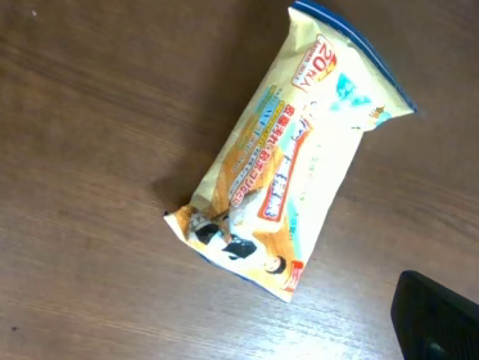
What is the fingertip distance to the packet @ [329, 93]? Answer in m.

0.246

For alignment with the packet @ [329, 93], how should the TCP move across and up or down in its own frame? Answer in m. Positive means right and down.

0.101, 0.026

